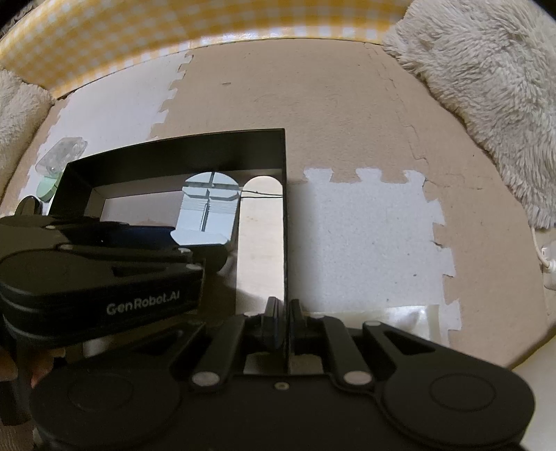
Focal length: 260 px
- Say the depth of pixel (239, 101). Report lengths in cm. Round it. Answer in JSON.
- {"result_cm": 27}
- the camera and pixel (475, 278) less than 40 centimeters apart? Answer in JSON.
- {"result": true}
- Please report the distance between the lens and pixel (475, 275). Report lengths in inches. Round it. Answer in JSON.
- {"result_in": 7}
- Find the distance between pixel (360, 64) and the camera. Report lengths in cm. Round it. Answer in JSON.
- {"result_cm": 29}
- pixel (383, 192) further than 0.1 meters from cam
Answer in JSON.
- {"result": true}
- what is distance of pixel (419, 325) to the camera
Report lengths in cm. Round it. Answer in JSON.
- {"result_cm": 17}
